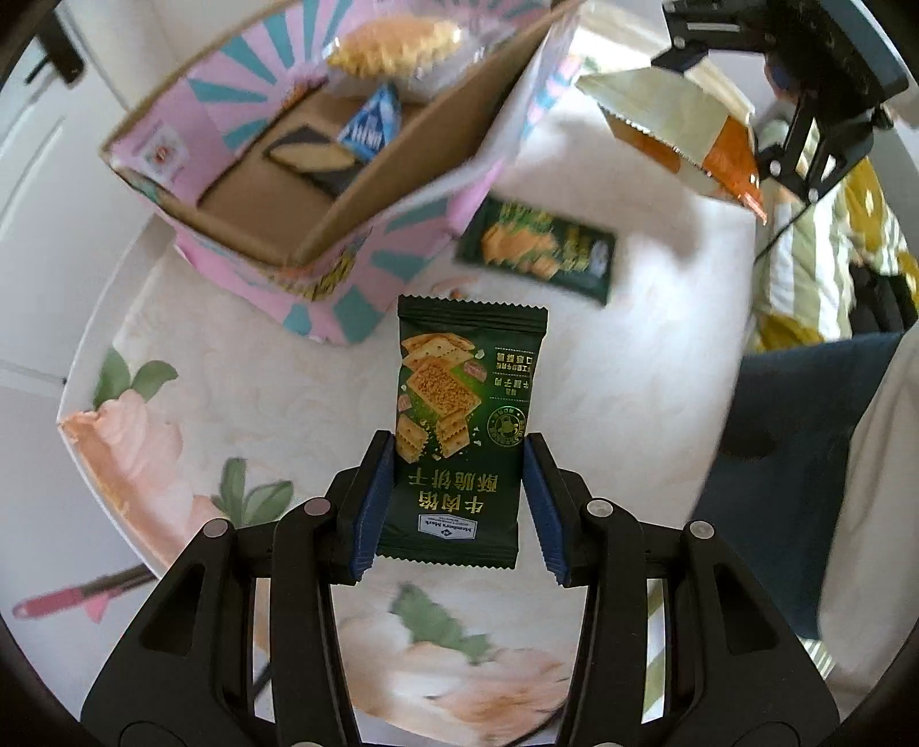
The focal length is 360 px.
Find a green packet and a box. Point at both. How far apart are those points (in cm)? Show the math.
Green packet: pixel (470, 356), depth: about 12.0 cm
Box: pixel (320, 263), depth: about 11.6 cm
Offset in the image plane: about 6.2 cm
Depth offset = 12.0 - 11.6 = 0.4 cm
Distance = sqrt(offset in the image plane^2 + depth offset^2) = sqrt(6.2^2 + 0.4^2) = 6.2 cm
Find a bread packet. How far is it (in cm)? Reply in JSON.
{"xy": [655, 110], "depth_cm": 12.7}
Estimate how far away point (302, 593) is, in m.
0.049
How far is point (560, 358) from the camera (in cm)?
21.3
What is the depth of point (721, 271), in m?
0.238
